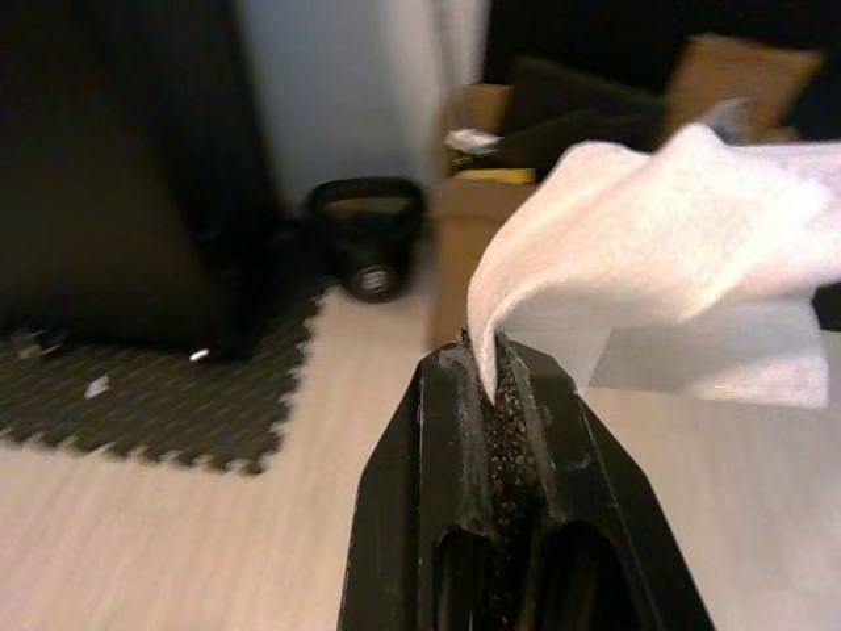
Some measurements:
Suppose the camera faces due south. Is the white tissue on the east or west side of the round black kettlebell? west
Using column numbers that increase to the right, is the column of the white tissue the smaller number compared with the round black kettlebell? no
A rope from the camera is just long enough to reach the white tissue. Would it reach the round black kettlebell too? no
